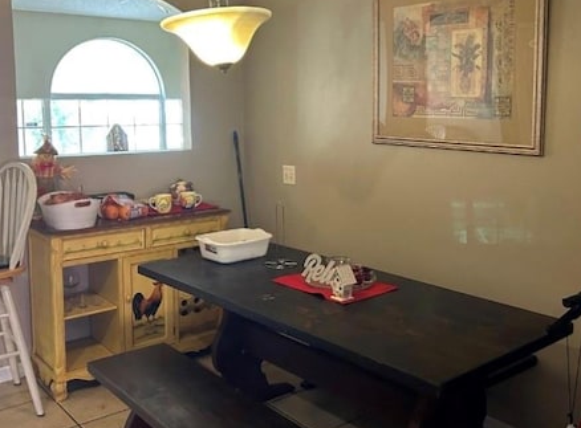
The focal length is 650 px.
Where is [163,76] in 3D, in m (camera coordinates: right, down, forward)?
(-1.45, -1.58, 7.41)

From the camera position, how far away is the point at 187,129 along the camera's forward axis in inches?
159

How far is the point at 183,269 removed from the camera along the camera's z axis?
2926 millimetres

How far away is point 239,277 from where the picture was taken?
2795 mm

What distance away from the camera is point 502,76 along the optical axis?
2624 millimetres

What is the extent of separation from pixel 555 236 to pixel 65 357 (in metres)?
2.46

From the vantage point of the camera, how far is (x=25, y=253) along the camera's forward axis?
3.48 metres

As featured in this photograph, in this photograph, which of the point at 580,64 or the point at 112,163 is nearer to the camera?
the point at 580,64

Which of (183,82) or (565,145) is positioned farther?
(183,82)

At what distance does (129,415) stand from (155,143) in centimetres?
447

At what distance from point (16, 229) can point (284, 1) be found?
1930mm

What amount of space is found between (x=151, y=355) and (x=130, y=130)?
483 centimetres

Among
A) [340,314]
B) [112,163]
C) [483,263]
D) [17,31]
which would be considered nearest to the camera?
[340,314]

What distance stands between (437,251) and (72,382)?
1.97 metres

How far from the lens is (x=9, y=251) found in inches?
131

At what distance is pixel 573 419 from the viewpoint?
8.49 feet

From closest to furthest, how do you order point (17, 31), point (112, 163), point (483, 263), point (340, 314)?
point (340, 314), point (483, 263), point (112, 163), point (17, 31)

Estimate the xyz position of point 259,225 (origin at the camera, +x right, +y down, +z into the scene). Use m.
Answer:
(-0.20, 0.08, 4.21)

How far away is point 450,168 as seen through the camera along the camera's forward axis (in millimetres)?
2902

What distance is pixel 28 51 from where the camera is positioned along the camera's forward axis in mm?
6813

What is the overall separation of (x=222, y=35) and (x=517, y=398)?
6.39 feet

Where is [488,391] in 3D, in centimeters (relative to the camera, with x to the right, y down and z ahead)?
(89, 80, 291)

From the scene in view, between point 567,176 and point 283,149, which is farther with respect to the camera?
point 283,149
